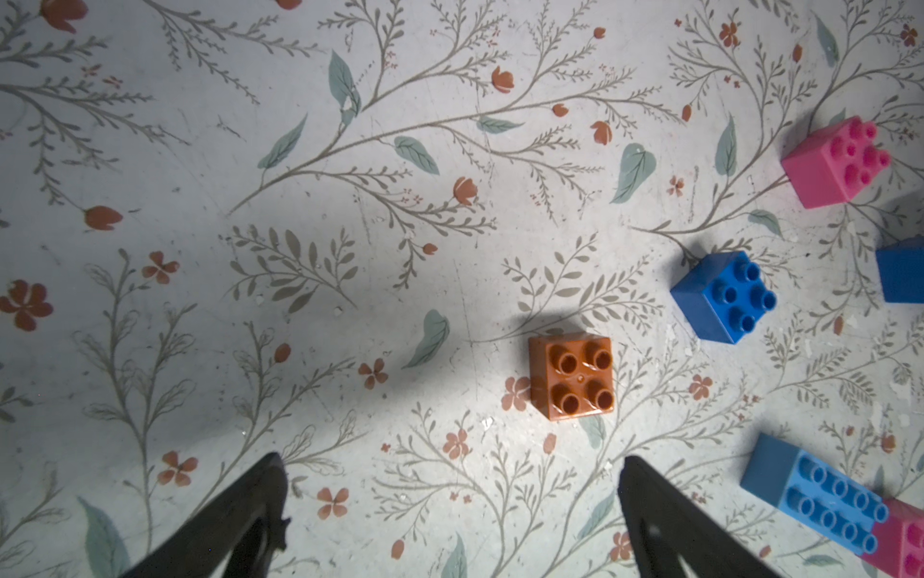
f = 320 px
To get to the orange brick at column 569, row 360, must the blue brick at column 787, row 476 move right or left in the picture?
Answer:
left
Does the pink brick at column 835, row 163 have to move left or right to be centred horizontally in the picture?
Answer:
left
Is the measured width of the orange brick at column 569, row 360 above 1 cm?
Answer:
yes
